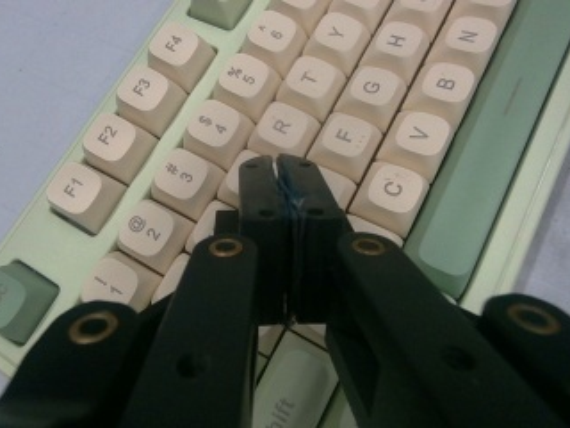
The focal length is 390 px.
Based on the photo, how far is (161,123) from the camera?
123mm

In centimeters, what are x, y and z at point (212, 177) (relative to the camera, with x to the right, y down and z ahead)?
(-2.2, -1.1, 11.5)

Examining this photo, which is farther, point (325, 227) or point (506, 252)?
point (506, 252)

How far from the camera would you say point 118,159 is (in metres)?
0.115

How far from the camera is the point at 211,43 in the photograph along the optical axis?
0.135 meters

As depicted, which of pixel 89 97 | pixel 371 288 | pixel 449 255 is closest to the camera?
pixel 371 288

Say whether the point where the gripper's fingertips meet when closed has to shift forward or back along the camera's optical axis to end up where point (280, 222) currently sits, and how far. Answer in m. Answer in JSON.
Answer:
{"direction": "back", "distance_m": 0.024}

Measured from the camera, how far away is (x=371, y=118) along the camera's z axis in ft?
0.389

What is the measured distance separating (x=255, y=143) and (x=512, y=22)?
9.2cm

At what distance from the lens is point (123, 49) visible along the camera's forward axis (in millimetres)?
178

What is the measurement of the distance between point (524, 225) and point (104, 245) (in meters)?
0.122

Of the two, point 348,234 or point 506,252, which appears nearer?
point 348,234

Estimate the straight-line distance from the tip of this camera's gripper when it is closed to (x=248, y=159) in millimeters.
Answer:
16

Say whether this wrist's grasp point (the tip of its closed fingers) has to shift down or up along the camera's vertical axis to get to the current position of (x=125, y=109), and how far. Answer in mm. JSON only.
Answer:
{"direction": "up", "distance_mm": 29}

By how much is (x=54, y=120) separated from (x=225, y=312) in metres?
0.157

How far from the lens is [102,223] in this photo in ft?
0.380

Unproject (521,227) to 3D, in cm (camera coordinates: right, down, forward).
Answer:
(6.5, 0.4, 11.2)

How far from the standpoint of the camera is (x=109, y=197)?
11.5 centimetres

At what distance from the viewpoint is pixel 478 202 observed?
0.108 meters

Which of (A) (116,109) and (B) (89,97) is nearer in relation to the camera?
(A) (116,109)

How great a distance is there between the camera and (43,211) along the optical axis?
119 mm

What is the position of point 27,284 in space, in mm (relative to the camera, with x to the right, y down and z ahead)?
(-74, 20, 105)

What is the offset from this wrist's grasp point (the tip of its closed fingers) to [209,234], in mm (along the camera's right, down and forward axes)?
(-18, 10, 1)

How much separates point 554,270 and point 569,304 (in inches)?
0.41

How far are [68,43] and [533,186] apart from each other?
0.206 m

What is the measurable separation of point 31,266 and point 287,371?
3.33 inches

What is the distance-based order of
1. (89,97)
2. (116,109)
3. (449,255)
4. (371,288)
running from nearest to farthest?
(371,288)
(449,255)
(116,109)
(89,97)
